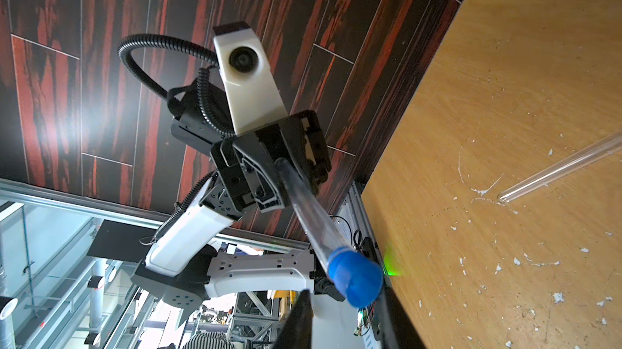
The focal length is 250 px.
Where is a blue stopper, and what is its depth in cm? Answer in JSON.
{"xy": [354, 273], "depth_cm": 9.5}
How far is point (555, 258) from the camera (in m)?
0.271
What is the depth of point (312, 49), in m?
0.628
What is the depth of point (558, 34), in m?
0.335
